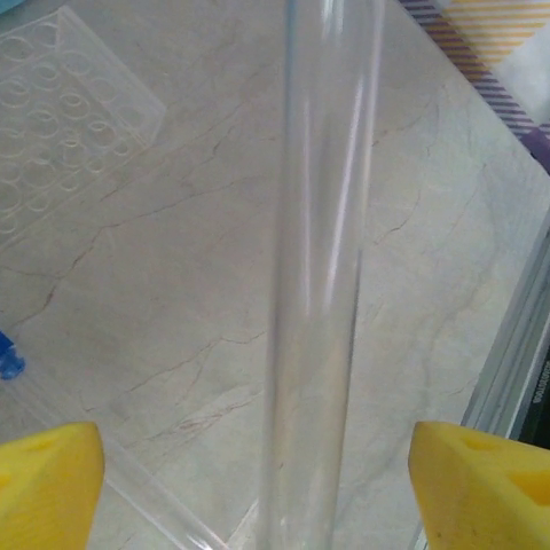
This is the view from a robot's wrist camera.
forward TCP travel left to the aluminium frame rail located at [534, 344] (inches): 9
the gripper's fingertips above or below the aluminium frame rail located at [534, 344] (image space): below
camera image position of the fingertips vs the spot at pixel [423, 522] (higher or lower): higher
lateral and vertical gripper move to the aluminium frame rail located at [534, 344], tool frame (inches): 9 to the right / 5 down
